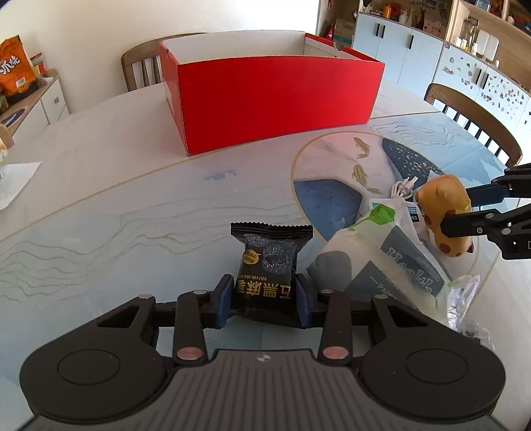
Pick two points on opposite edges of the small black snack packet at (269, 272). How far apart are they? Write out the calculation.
Actual span ≈ 5.9 cm
Opposite edges: (267, 322), (271, 225)
Apparent span = √((271 − 267)² + (322 − 225)²) = 97 px
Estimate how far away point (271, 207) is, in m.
0.221
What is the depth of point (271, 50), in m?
0.381
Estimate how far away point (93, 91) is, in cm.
77.4
